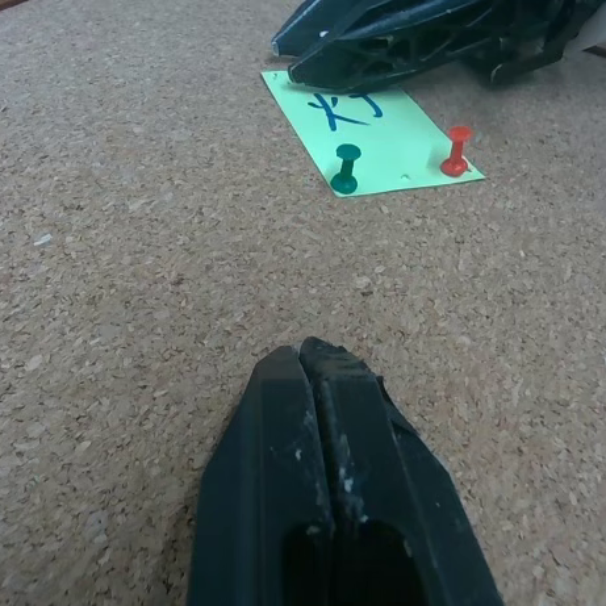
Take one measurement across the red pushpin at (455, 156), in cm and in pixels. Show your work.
Physical size ≈ 1.4 cm
Edge pixels: (453, 177), (459, 127)
Size in the image = √((459 − 453)² + (177 − 127)²) = 50 px
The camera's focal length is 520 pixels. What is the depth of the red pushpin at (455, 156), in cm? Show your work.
Depth = focal length × physical size ÷ size in the image = 520 × 1.4 ÷ 50 = 14.6 cm
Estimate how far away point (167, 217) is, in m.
0.13
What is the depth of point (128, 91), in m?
0.17
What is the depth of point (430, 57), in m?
0.17
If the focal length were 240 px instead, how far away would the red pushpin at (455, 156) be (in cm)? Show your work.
Depth = focal length × physical size ÷ size in the image = 240 × 1.4 ÷ 50 = 6.7 cm
